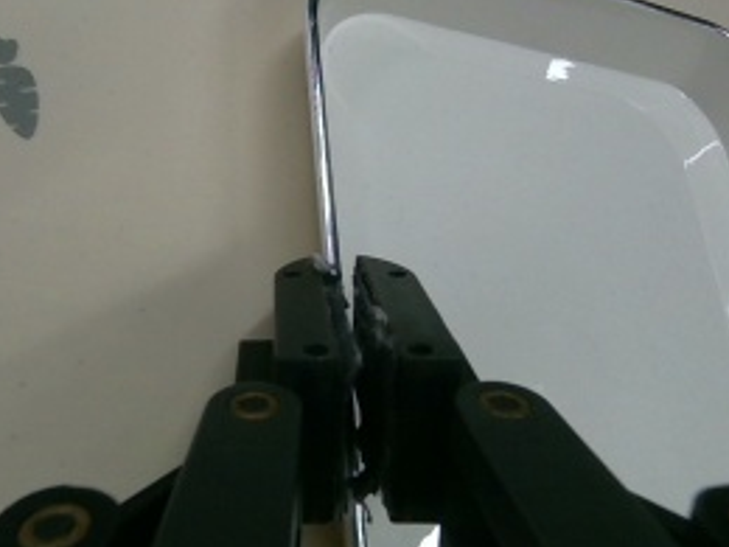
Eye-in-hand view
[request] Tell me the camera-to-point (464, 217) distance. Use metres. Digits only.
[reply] 0.138
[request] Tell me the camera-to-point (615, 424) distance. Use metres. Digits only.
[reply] 0.138
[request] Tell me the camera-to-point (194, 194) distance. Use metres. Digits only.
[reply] 0.116
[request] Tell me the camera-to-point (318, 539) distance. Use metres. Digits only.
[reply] 0.088
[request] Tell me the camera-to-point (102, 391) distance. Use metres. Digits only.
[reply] 0.097
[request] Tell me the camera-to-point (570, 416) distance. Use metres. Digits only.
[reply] 0.132
